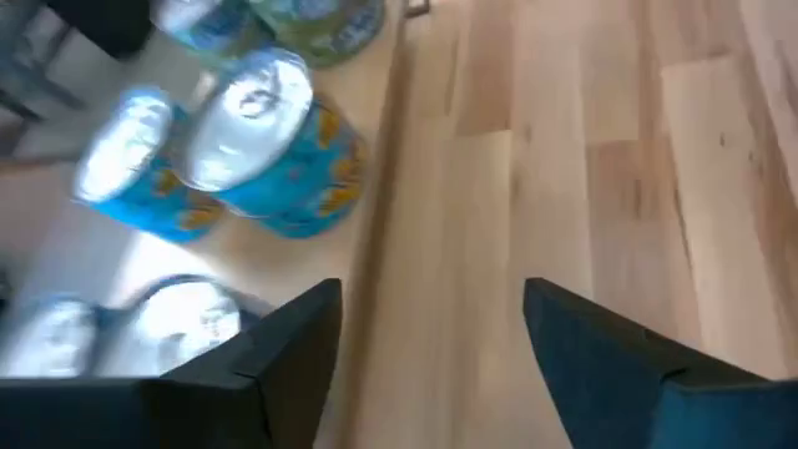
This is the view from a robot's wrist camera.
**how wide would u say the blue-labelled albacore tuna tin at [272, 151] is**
Maybe 9.7 cm.

